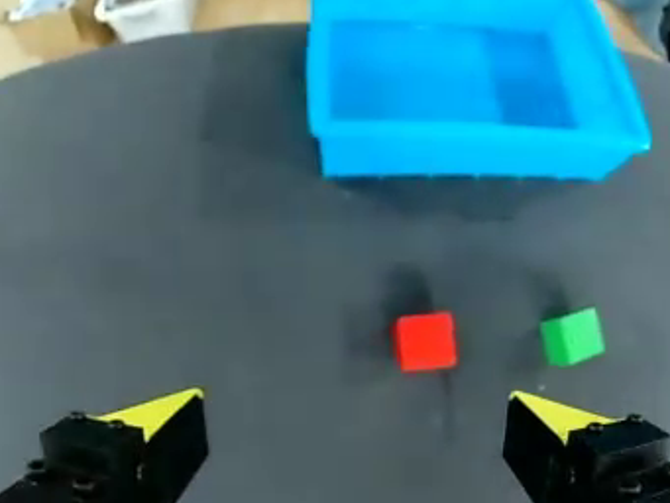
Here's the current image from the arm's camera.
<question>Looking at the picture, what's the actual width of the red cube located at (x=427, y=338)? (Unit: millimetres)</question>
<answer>The red cube located at (x=427, y=338): about 35 mm.</answer>
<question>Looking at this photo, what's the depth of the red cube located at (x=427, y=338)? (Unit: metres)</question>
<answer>The depth is 0.229 m.</answer>
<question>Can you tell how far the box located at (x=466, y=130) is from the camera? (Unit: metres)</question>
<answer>The camera is 0.219 m from the box located at (x=466, y=130).</answer>
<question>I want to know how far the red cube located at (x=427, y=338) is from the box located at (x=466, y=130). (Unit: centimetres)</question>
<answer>I get 11.9 cm.</answer>
